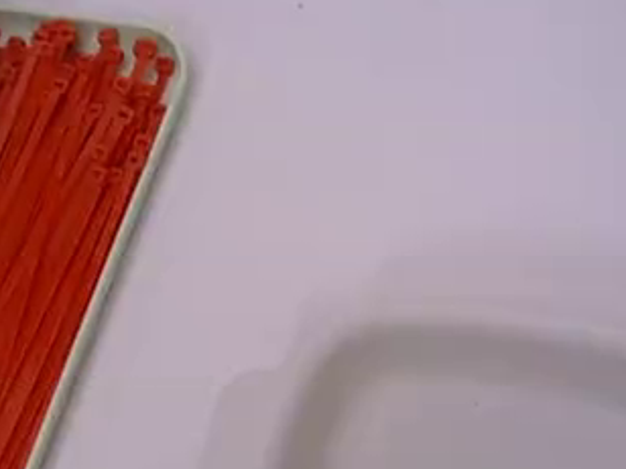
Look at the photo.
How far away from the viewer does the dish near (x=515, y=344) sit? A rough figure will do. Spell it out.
Three hundred seventeen millimetres

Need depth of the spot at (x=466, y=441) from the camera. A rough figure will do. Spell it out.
Three hundred twenty-seven millimetres

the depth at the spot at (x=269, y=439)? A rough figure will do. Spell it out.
Two hundred ninety-nine millimetres

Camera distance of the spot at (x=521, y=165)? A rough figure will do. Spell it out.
Three hundred seventy-eight millimetres

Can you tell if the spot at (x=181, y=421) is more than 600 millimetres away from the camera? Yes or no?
No

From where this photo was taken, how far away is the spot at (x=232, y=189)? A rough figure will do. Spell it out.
Three hundred ninety-three millimetres

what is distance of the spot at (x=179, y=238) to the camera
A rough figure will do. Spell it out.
Three hundred eighty-five millimetres

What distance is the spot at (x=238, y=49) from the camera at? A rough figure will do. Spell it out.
Four hundred twenty-seven millimetres

